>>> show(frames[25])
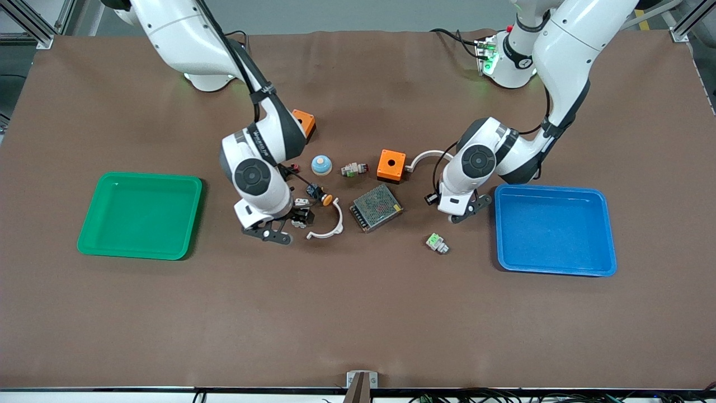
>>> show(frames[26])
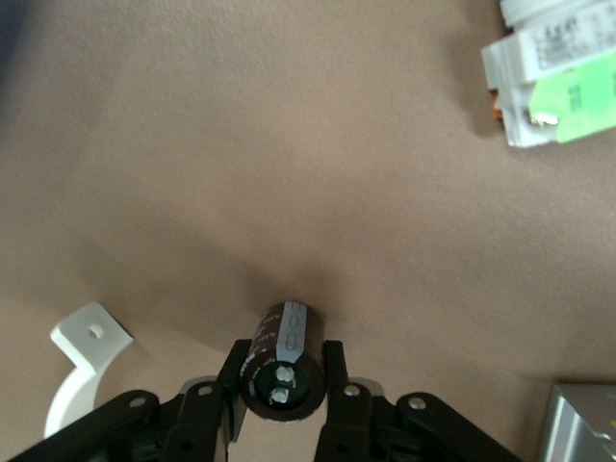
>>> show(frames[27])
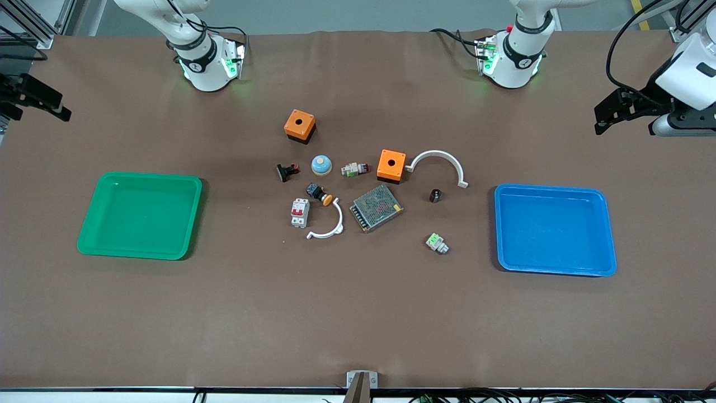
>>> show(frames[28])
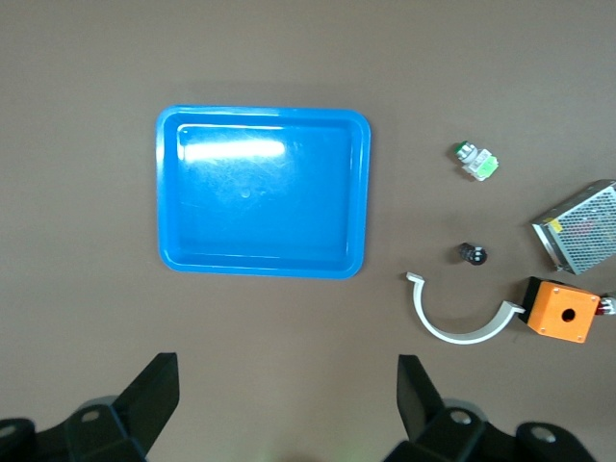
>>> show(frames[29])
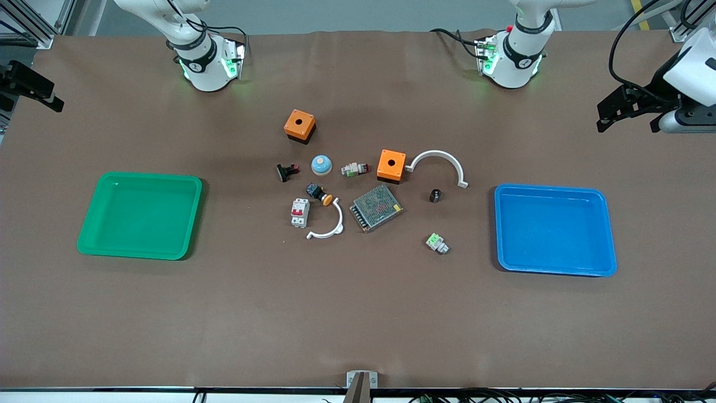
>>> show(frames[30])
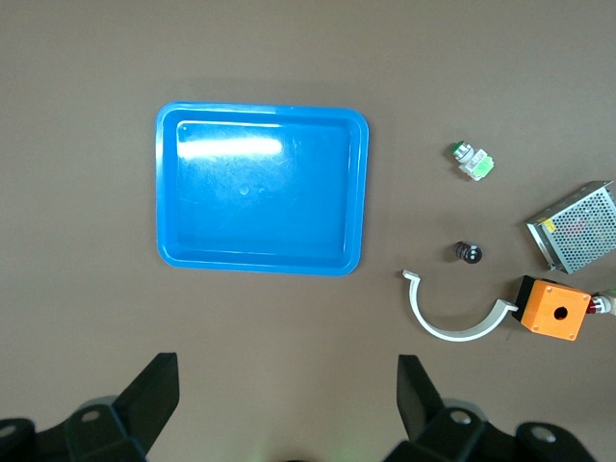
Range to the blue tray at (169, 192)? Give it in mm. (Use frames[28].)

Roughly 605mm from the viewpoint.

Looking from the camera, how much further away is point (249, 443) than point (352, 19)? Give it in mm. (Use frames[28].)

Roughly 125mm.

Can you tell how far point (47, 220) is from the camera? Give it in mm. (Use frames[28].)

Point (47, 220) sits about 638mm away.

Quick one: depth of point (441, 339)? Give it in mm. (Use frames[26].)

It's about 166mm away.

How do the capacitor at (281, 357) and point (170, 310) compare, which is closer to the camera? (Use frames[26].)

The nearer one is the capacitor at (281, 357).

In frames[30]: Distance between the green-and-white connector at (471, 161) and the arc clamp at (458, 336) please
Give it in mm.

Close to 294mm.

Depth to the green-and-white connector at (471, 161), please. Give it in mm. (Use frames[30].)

That's 578mm.

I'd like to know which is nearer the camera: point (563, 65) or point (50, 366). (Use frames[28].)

Point (563, 65) is the nearer one.

